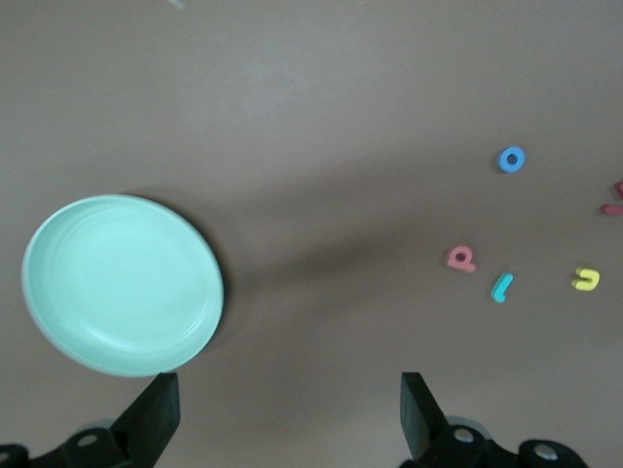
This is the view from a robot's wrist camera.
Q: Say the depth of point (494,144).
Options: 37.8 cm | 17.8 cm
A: 37.8 cm
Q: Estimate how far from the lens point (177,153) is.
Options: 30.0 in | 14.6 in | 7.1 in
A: 14.6 in
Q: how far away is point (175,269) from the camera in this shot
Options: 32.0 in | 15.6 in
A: 15.6 in
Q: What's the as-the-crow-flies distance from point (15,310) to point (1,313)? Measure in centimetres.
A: 1.5 cm.
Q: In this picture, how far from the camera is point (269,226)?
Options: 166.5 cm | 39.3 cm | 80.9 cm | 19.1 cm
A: 39.3 cm
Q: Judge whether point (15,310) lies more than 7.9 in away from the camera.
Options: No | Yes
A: Yes
